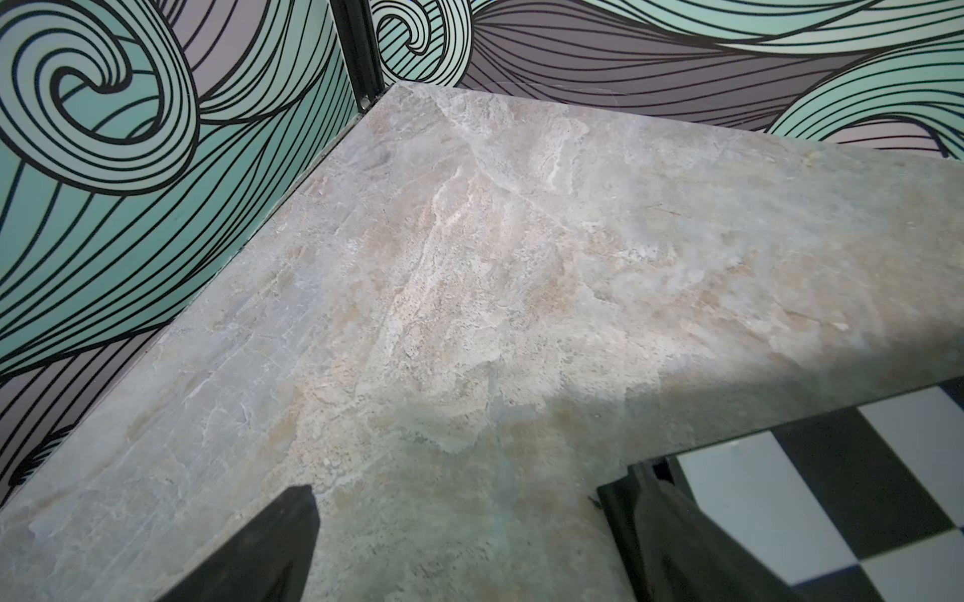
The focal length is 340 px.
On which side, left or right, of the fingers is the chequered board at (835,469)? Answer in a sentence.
Relative to my fingers, the chequered board at (835,469) is on my right.
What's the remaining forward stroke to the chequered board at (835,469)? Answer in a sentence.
The gripper's remaining advance to be level with the chequered board at (835,469) is 2.0 cm.
